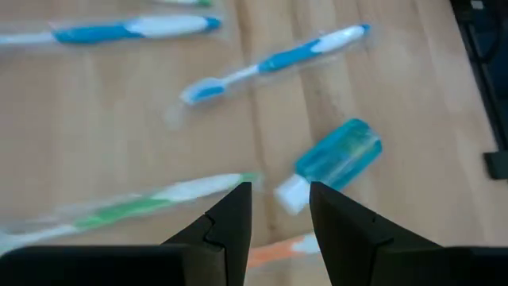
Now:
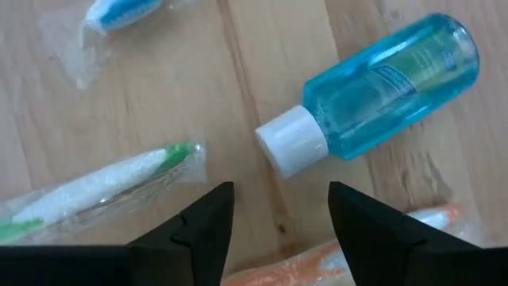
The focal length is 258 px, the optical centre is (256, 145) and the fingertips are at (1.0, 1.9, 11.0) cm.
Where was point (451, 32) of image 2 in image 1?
[366, 129]
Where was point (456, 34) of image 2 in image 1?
[368, 131]
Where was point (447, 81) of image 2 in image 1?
[365, 155]
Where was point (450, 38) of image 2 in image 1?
[366, 133]
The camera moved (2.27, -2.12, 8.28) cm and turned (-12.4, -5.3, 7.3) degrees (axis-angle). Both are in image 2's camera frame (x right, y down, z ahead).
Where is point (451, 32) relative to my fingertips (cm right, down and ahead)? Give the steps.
Match in image 1: (366, 129)
Lens distortion: small
Corrected for the turn = (366, 129) rotated by (12.4, 5.3, -7.3) degrees = (394, 52)
Shift in x = 394 − 451 = -57 px
Pixels from centre = 394 − 256 = 138 px
Depth = (focal length × move right − pixels from centre × move ahead) ÷ shift = (258 × 2.27 − 138 × 8.28) ÷ (-57) = (585.66 − 1142.64) ÷ (-57) = -556.98 ÷ (-57) = 9.8 cm
Right of the camera ≈ 7.6 cm
Down from the camera ≈ -4.3 cm
From the fingertips = (right, down, depth) − fingertips = (7.6, -4.3, 9.8) − (1.0, 1.9, 11.0) = (6.6, -6.2, -1.2) cm
Between the fingers? no
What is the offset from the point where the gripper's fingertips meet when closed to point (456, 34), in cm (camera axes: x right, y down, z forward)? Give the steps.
Match in image 1: (368, 131)
Lens distortion: small
Corrected for the turn = (368, 131) rotated by (12.4, 5.3, -7.3) degrees = (397, 54)
Shift in x = 397 − 456 = -59 px
Pixels from centre = 397 − 256 = 141 px
Depth = (focal length × move right − pixels from centre × move ahead) ÷ shift = (258 × 2.27 − 141 × 8.28) ÷ (-59) = (585.66 − 1167.48) ÷ (-59) = -581.82 ÷ (-59) = 9.9 cm
Right of the camera = (x − centre x) × depth ÷ focal length = (456 − 256) × 9.9 ÷ 258 = 7.7 cm
Down from the camera = (y − centre y) × depth ÷ focal length = (34 − 145) × 9.9 ÷ 258 = -4.3 cm
From the fingertips = (right, down, depth) − fingertips = (7.7, -4.3, 9.9) − (1.0, 1.9, 11.0) = (6.7, -6.2, -1.1) cm
Between the fingers? no
